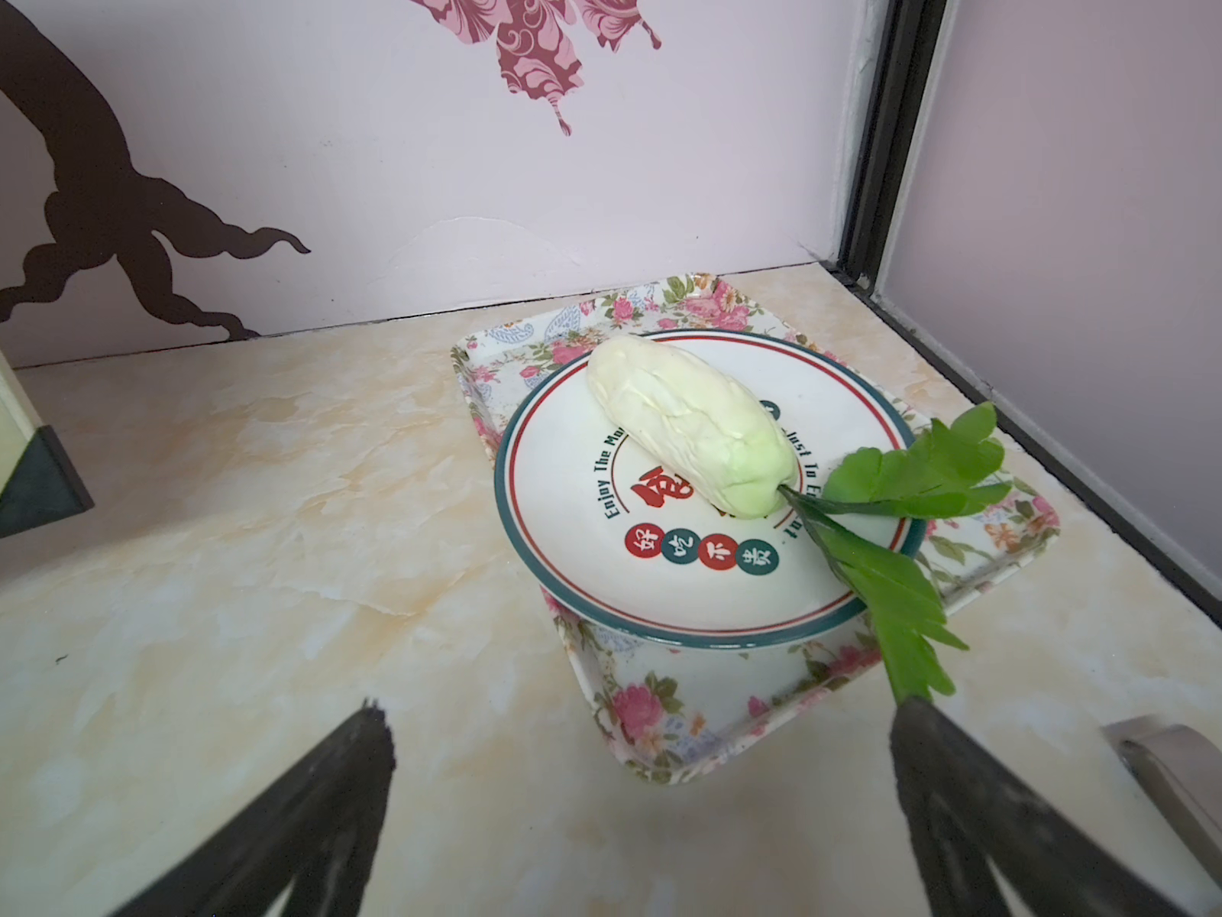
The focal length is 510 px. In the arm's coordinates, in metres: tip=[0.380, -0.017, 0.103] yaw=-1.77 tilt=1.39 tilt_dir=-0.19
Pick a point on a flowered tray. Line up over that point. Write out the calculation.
Flowered tray: at (690, 698)
Where the gripper would land: (662, 895)
Gap right in the picture: about 0.012 m
Gap up in the picture: about 0.052 m
Picture right, in the arm's axes = (cos(yaw), sin(yaw)) = (cos(-1.77), sin(-1.77)) = (-0.198, -0.980)
Picture up, in the arm's axes = (-sin(yaw), cos(yaw)) = (0.980, -0.198)
Move = gap right * picture right + gap up * picture up = 0.012 * (-0.198, -0.980) + 0.052 * (0.980, -0.198) = (0.049, -0.022) m
Target = tip + move = (0.380, -0.017) + (0.049, -0.022) = (0.429, -0.039) m
Distance to move = sqrt(0.049^2 + (-0.022)^2) = 0.054 m
Lined up to begin with (within 0.02 m)? 0.054 >= 0.02, so no
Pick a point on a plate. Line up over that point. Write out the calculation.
Plate: at (554, 517)
Where the gripper would land: (662, 895)
Gap right in the picture: about -0.047 m
Gap up in the picture: about 0.126 m
Picture right, in the arm's axes = (cos(yaw), sin(yaw)) = (cos(-1.77), sin(-1.77)) = (-0.198, -0.980)
Picture up, in the arm's axes = (-sin(yaw), cos(yaw)) = (0.980, -0.198)
Move = gap right * picture right + gap up * picture up = -0.047 * (-0.198, -0.980) + 0.126 * (0.980, -0.198) = (0.133, 0.021) m
Target = tip + move = (0.380, -0.017) + (0.133, 0.021) = (0.513, 0.004) m
Distance to move = sqrt(0.133^2 + 0.021^2) = 0.135 m
Lined up to begin with (within 0.02 m)? 0.135 >= 0.02, so no
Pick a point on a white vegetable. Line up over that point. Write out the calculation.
White vegetable: at (682, 420)
Where the gripper would land: (662, 895)
Gap right in the picture: about 0.015 m
Gap up in the picture: about 0.154 m
Picture right, in the arm's axes = (cos(yaw), sin(yaw)) = (cos(-1.77), sin(-1.77)) = (-0.198, -0.980)
Picture up, in the arm's axes = (-sin(yaw), cos(yaw)) = (0.980, -0.198)
Move = gap right * picture right + gap up * picture up = 0.015 * (-0.198, -0.980) + 0.154 * (0.980, -0.198) = (0.148, -0.045) m
Target = tip + move = (0.380, -0.017) + (0.148, -0.045) = (0.528, -0.062) m
Distance to move = sqrt(0.148^2 + (-0.045)^2) = 0.155 m
Lined up to begin with (within 0.02 m)? 0.155 >= 0.02, so no
